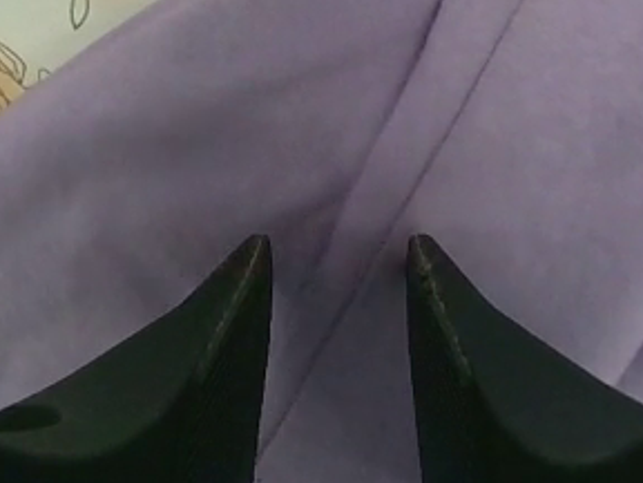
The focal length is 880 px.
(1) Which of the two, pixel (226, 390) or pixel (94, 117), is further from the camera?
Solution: Pixel (94, 117)
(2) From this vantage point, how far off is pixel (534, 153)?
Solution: Approx. 149 mm
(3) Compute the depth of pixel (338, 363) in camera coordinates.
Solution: Approx. 158 mm
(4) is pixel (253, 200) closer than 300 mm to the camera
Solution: Yep
